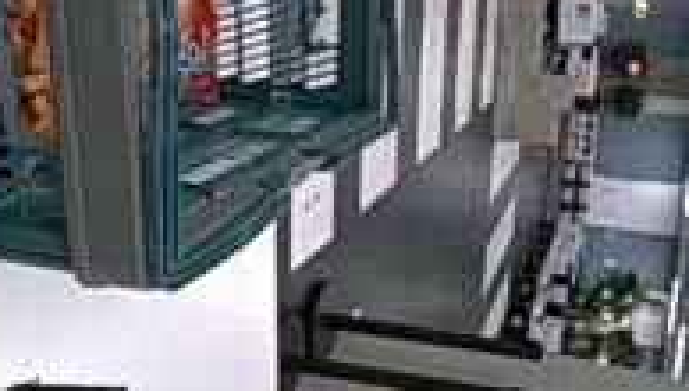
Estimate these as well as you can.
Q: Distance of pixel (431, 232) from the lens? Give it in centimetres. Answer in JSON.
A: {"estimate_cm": 490}
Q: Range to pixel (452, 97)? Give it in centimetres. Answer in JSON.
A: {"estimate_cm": 500}
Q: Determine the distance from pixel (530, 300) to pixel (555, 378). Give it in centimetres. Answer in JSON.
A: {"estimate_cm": 683}
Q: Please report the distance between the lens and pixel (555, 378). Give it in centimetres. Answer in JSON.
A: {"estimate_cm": 306}
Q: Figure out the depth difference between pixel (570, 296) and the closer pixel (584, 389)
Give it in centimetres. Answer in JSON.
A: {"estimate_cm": 730}
